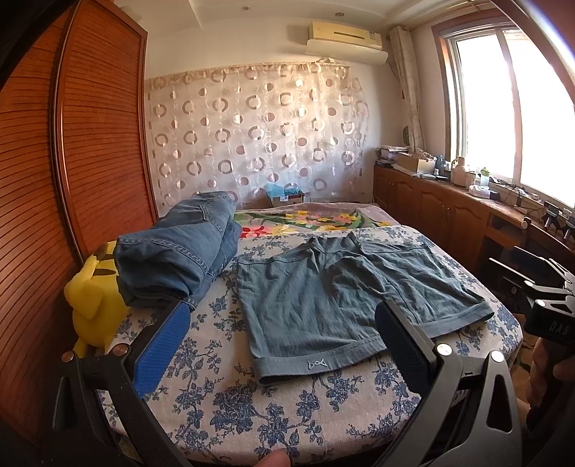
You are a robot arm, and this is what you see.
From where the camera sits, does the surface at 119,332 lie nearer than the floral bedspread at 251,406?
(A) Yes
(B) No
B
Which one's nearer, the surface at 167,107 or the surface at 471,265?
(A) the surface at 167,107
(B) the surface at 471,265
B
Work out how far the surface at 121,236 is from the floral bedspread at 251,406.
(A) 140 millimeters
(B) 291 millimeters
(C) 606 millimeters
B
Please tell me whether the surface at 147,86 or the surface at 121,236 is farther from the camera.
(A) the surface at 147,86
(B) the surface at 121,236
A
